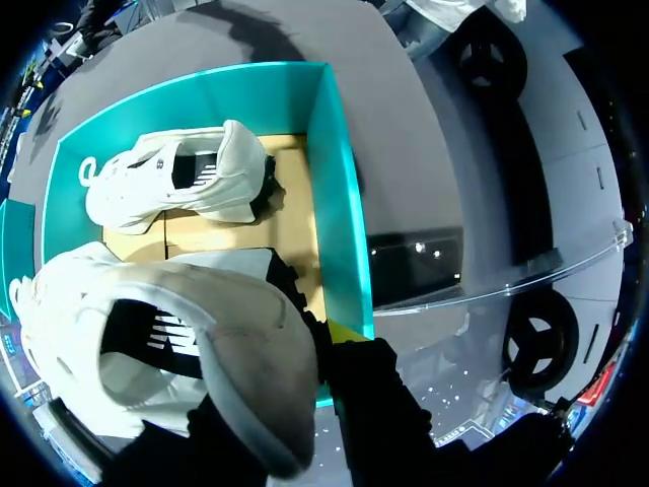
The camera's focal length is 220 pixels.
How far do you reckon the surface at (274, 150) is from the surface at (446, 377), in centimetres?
52.1
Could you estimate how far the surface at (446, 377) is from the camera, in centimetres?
31.7
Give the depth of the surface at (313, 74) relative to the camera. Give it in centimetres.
16.0
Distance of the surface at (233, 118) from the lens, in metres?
0.214
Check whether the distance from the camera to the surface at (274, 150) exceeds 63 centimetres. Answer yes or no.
no
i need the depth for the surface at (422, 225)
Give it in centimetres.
31.7
